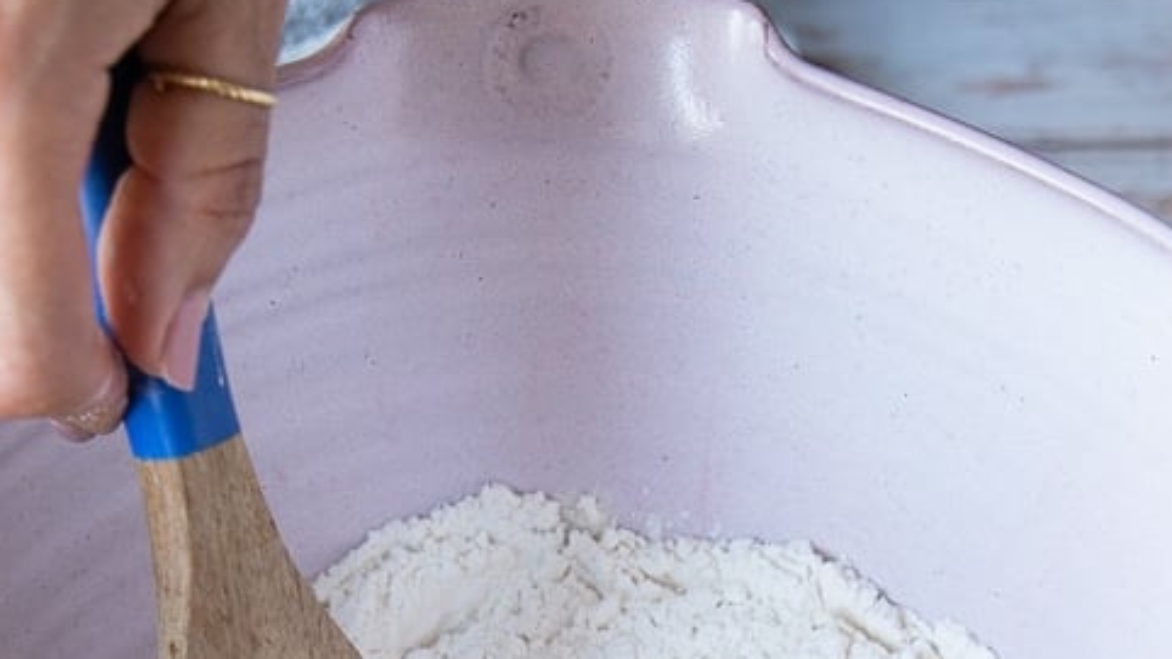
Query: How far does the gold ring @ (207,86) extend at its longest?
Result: Roughly 1.8 centimeters at its longest.
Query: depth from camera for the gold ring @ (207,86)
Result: Its depth is about 49.7 centimeters.
